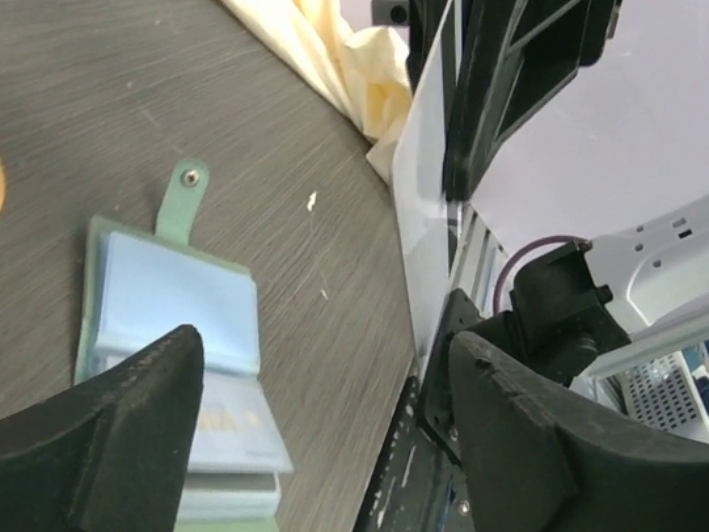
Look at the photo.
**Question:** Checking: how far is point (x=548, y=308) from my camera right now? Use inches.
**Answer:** 17.0

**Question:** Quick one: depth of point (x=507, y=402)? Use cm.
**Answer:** 9.3

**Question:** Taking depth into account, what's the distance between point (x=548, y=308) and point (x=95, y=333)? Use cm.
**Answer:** 31.9

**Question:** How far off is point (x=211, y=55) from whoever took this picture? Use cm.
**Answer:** 45.7

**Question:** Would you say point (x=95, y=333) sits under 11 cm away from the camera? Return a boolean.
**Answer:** false

